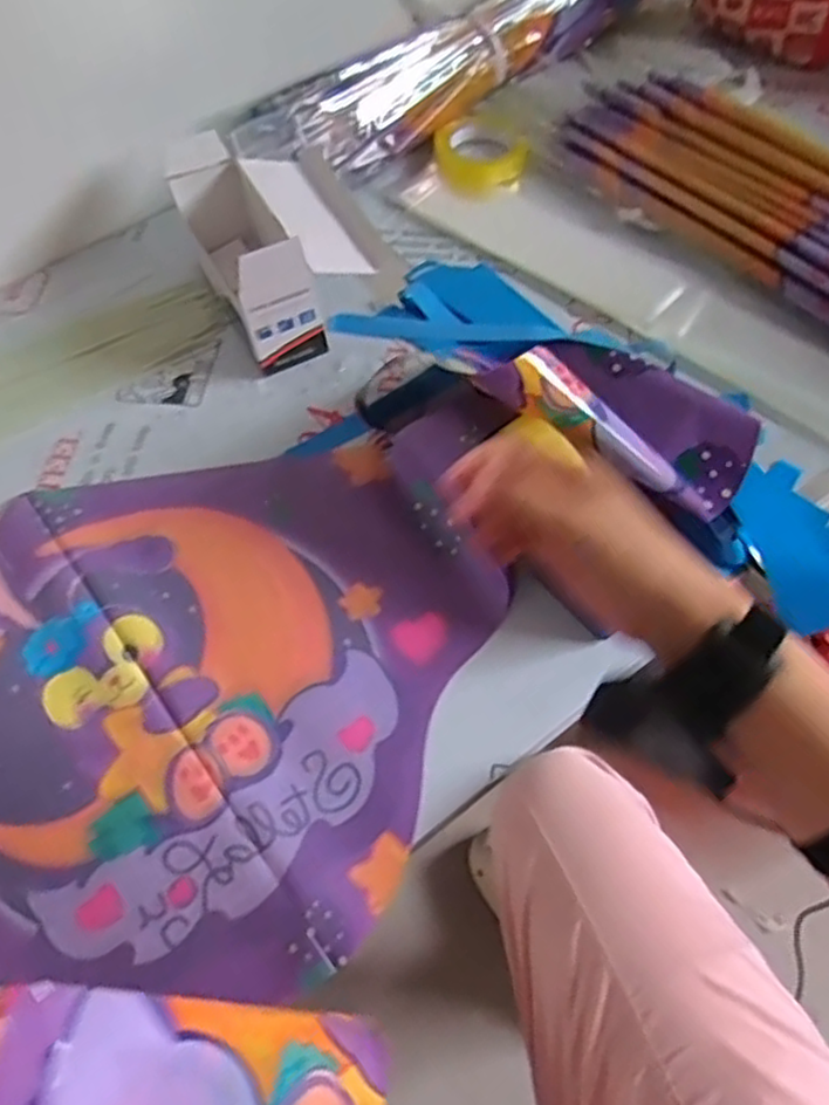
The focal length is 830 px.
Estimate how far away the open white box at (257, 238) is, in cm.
87.0
